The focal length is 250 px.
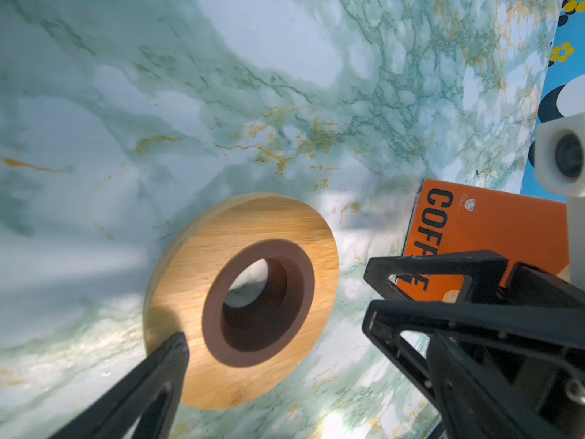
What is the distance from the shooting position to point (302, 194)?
6.11 inches

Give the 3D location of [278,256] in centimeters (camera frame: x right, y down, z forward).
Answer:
(-0.6, 1.7, 12.2)

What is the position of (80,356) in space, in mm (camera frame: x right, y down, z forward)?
(-87, 52, 110)

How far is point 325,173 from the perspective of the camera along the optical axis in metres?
0.162

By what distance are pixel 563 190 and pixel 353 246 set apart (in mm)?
123

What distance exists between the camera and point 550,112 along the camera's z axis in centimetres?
44.2

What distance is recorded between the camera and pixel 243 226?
10.8cm

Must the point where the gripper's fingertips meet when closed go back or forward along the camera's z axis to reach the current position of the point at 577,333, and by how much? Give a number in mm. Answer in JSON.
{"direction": "back", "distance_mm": 18}

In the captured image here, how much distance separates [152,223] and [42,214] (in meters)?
0.034

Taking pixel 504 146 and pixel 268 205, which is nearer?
pixel 268 205

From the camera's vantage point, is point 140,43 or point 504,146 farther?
point 504,146

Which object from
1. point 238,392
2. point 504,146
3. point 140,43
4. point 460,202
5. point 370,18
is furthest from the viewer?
point 504,146

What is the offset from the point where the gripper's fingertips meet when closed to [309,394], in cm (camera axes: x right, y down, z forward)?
(0.9, 8.6, 10.8)

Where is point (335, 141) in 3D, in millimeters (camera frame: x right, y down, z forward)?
(29, -49, 160)

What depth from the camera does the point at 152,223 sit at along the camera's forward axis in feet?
0.368

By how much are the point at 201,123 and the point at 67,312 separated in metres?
0.089

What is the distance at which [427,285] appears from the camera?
0.728 ft

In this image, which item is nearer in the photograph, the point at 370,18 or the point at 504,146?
the point at 370,18

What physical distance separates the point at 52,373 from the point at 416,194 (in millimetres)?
262

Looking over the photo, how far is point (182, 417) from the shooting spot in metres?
0.145

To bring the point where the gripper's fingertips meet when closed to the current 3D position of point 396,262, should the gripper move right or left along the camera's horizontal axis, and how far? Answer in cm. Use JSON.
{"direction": "right", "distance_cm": 6.0}

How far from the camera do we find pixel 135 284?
0.376 feet

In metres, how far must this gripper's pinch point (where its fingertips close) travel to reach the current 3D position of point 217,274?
0.044

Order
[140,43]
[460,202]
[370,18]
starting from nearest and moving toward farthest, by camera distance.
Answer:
1. [140,43]
2. [370,18]
3. [460,202]

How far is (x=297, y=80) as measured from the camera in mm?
134

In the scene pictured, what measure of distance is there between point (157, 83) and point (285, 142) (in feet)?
0.215

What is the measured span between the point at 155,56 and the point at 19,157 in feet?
0.184
